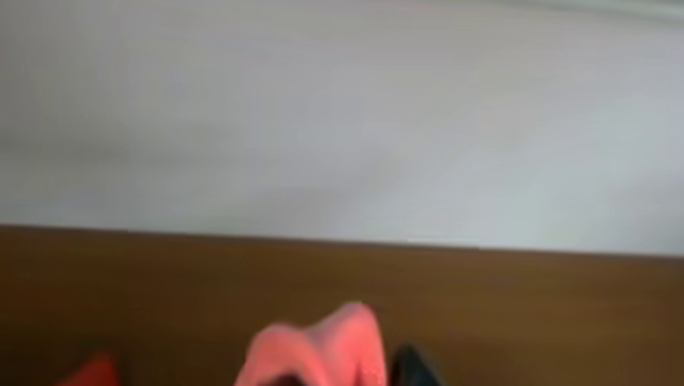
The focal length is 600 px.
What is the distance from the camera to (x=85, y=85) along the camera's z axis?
2.062 ft

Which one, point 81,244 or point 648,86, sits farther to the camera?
point 81,244

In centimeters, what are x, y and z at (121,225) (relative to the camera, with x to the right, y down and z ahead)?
(-27.9, 4.1, 76.8)

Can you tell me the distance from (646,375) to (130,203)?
0.668 metres

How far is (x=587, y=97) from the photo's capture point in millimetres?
679

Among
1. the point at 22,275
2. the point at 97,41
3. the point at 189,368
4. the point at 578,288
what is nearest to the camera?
the point at 97,41

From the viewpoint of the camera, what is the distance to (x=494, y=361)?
2.312 feet

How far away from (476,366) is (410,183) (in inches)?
9.15

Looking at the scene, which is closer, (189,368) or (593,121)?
(189,368)

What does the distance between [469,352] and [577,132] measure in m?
0.296

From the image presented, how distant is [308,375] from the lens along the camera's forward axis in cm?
8.2

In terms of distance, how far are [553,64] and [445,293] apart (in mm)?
315

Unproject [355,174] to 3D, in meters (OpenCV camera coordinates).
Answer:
(0.018, -0.023, 0.737)

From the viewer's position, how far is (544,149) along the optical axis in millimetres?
727

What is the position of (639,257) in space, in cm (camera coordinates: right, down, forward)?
(44.7, 9.6, 87.7)

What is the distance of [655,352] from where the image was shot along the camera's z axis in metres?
0.749

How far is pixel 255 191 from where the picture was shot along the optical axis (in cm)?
74.2

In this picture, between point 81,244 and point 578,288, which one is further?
point 578,288

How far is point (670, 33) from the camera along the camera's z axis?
630 mm

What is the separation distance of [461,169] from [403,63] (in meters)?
0.176

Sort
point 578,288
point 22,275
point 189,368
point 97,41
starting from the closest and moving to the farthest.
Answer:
point 97,41
point 189,368
point 22,275
point 578,288

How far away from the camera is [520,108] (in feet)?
2.241

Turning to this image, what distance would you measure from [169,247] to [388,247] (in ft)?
0.942
